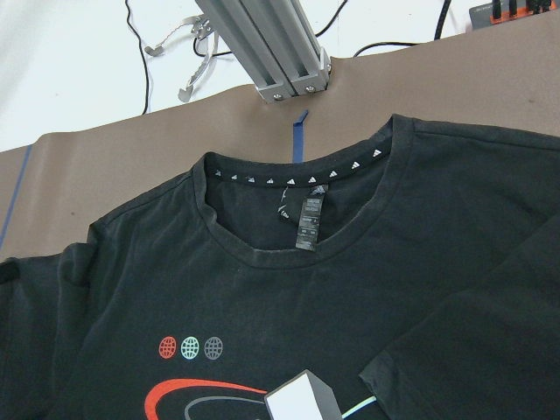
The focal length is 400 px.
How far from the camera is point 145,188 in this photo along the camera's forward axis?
432mm

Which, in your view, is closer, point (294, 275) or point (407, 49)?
point (294, 275)

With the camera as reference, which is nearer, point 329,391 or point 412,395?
point 412,395

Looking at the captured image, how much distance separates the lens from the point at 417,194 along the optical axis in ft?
1.002

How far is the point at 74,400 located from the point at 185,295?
0.137m

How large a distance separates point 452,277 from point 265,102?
0.774ft

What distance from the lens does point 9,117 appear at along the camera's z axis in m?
0.818

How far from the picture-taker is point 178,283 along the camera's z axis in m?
0.364

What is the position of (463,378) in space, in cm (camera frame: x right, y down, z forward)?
(11.3, 10.5, 25.0)

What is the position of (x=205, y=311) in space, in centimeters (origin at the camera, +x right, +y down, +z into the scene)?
(-6.4, 8.7, 34.4)

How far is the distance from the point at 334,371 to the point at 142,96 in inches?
21.78

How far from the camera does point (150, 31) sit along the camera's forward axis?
2.383 feet

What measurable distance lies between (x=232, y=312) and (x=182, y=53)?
49.1 centimetres

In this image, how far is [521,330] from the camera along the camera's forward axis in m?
0.246

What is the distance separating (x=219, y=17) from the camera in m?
0.306

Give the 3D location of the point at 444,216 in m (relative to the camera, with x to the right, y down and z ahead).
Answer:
(0.118, 0.006, 0.292)

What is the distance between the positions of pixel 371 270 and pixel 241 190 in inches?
5.56

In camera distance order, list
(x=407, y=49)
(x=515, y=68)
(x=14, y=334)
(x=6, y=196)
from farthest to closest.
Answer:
(x=6, y=196) > (x=14, y=334) > (x=407, y=49) > (x=515, y=68)

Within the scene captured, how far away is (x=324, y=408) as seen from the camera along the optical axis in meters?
0.280

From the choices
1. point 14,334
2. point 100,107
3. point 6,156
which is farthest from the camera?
point 100,107

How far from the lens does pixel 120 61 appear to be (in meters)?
0.729

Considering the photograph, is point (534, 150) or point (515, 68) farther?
point (515, 68)

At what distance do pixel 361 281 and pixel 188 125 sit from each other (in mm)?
256
